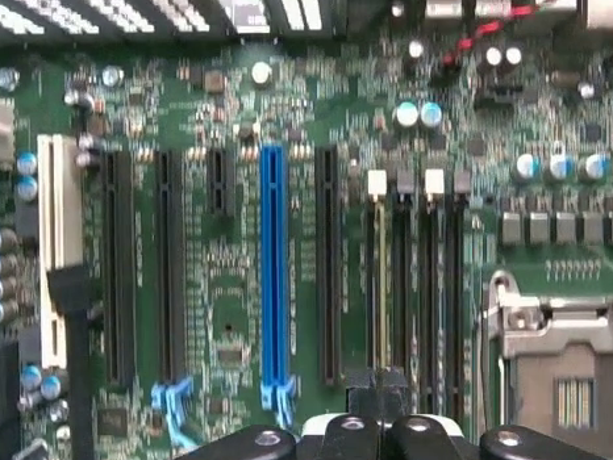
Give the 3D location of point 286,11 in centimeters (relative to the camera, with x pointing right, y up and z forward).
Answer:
(-0.7, 7.3, 17.1)

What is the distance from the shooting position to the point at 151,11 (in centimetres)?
17.3

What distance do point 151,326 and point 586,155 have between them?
0.601 feet

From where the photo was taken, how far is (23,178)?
205 mm

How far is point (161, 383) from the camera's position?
203mm

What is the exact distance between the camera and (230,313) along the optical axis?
0.21 meters

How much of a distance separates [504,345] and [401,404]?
0.08 m

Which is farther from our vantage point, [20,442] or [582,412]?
[20,442]

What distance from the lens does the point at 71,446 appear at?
0.684 ft

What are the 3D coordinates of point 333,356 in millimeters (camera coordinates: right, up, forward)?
(11, -49, 201)

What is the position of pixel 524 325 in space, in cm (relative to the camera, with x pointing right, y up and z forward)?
(8.3, -3.6, 19.3)

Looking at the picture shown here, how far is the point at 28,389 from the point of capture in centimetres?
20.9

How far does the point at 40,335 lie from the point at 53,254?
3.7cm

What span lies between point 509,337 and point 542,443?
10.3 centimetres

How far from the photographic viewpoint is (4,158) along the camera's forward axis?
0.20 metres

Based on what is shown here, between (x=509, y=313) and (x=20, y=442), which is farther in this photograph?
(x=20, y=442)

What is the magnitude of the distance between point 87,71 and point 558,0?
176 mm

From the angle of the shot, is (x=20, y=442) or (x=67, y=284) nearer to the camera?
(x=67, y=284)

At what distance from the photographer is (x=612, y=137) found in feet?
0.63

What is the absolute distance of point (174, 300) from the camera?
0.21 metres

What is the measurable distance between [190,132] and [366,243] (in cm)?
8.2
